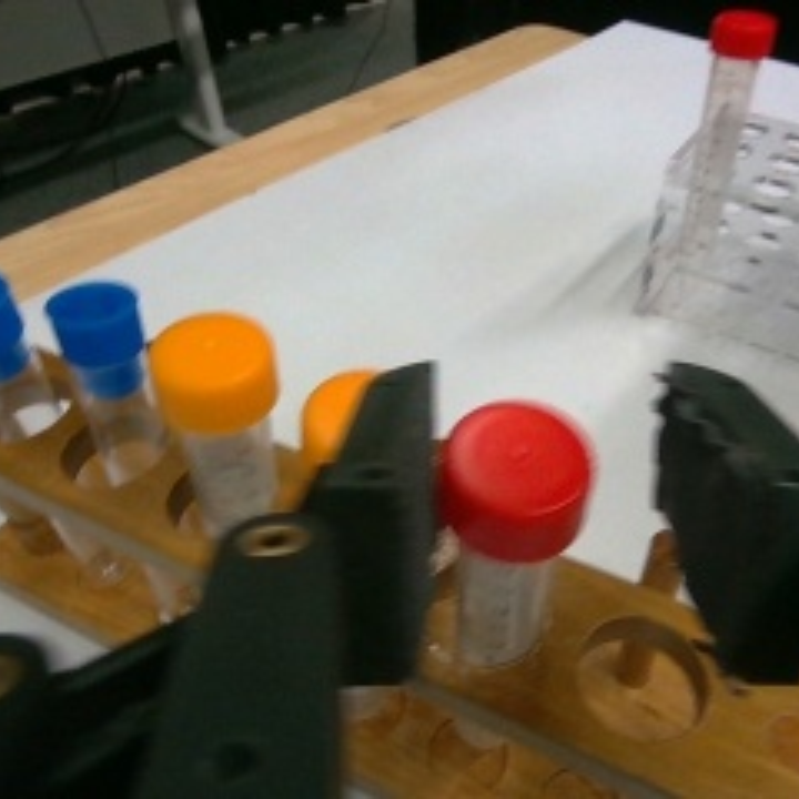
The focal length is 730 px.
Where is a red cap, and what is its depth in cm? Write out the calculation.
Location: (514, 471)
Opposite edges: (516, 404), (516, 560)
Apparent size = 560 - 404 = 156 px
Actual size ~ 2.0 cm
Depth = focal length * actual size / apparent size = 730 * 2.0 / 156 = 9.4 cm
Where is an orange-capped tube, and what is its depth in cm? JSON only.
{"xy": [211, 354], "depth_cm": 12.2}
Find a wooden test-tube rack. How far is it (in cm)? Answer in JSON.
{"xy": [720, 747], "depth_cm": 11.6}
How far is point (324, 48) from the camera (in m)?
2.269
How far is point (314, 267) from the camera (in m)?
0.358
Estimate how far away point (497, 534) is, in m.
0.086
